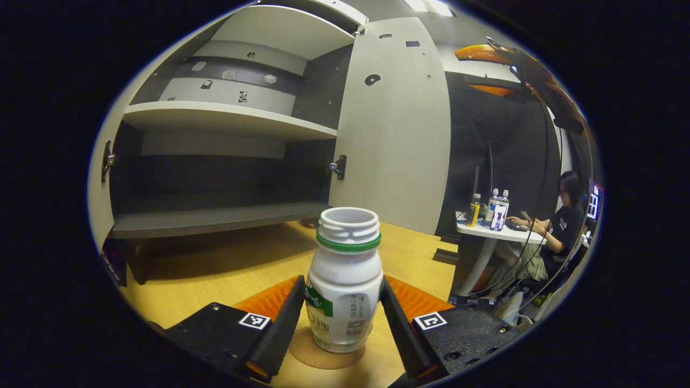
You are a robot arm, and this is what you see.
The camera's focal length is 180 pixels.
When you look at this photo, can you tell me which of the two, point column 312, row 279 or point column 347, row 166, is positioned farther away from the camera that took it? point column 347, row 166
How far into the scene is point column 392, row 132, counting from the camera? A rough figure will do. 29 centimetres
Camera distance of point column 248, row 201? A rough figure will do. 37 centimetres
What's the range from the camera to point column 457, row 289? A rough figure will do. 96 centimetres
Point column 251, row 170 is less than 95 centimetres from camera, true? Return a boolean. true
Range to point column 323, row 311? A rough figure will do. 9 centimetres
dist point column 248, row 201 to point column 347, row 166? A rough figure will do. 25 centimetres
